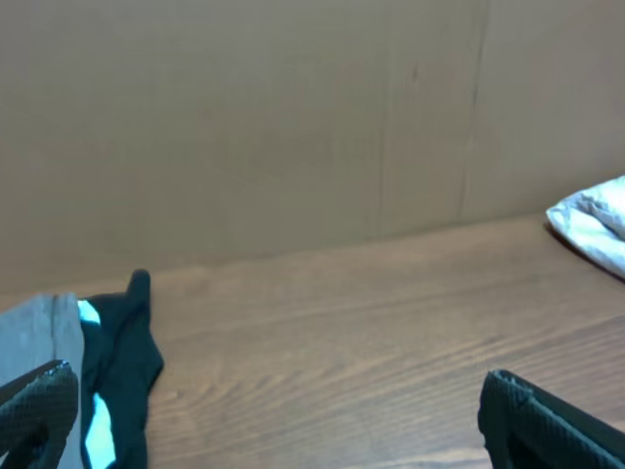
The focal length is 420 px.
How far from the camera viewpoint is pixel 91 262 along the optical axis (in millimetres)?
632

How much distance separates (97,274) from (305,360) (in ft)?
1.236

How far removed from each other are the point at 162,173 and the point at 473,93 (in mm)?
464

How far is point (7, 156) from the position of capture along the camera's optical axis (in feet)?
1.743

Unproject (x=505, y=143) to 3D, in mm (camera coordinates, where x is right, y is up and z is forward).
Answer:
(303, 142, 686)

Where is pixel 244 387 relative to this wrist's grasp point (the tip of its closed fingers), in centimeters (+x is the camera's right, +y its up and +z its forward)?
(-6.7, -13.2, 36.0)

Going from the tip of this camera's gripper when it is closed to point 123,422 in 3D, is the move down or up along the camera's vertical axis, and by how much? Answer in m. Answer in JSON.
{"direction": "down", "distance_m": 0.138}

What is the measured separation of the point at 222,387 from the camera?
0.455m

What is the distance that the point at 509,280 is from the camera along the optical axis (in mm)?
597

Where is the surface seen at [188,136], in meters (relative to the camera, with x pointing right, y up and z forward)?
(-0.171, 0.135, 0.568)

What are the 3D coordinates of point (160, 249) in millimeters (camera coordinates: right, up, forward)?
(-238, -23, 646)

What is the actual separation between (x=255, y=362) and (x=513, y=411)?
0.428m

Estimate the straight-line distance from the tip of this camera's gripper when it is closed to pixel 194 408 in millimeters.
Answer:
386

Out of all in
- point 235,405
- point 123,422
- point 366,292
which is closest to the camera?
point 123,422

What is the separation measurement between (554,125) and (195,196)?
1.864 feet

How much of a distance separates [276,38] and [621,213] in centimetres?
53.5

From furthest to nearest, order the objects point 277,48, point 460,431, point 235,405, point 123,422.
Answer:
point 277,48
point 235,405
point 460,431
point 123,422

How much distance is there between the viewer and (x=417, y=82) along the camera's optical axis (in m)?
0.602

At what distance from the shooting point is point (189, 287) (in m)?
0.620

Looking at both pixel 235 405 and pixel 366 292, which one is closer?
pixel 235 405

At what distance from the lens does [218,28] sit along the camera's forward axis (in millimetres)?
510

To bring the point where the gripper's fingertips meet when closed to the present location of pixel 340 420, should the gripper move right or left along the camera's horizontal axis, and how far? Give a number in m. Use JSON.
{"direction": "right", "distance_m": 0.035}

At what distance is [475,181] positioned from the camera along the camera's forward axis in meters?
0.709

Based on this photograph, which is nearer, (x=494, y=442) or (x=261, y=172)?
(x=494, y=442)

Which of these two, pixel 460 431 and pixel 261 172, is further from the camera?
pixel 261 172

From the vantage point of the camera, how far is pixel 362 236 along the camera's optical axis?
0.710 metres

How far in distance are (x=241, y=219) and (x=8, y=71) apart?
0.353 metres
